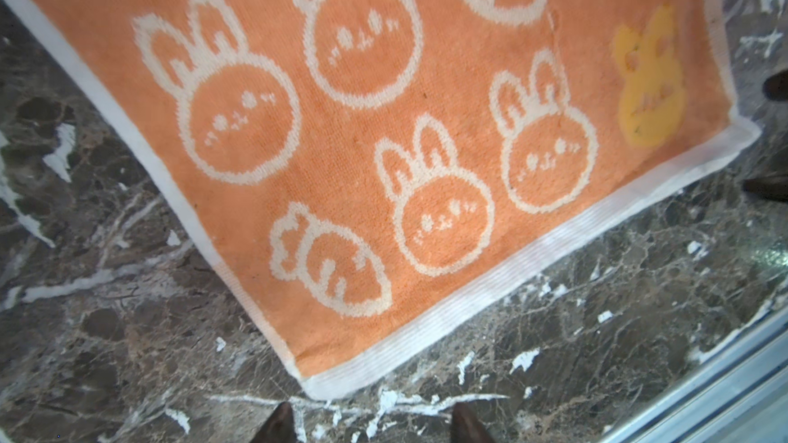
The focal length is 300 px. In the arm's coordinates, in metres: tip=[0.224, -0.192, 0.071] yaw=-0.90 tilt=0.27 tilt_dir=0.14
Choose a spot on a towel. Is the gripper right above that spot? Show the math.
Towel: at (389, 139)
Where the gripper would land: (349, 322)
Gap right in the picture ~ 0.019 m
Gap up in the picture ~ 0.083 m
Picture right, in the arm's axes = (cos(yaw), sin(yaw)) = (cos(-0.90), sin(-0.90)) = (0.622, -0.783)
Picture up, in the arm's axes = (-sin(yaw), cos(yaw)) = (0.783, 0.622)
Move = gap right * picture right + gap up * picture up = 0.019 * (0.622, -0.783) + 0.083 * (0.783, 0.622) = (0.077, 0.037) m
New position = tip + move = (0.224, -0.192) + (0.077, 0.037) = (0.301, -0.155) m
Distance to move = sqrt(0.077**2 + 0.037**2) = 0.085 m
Lined up (within 0.02 m)? 0.085 >= 0.02, so no
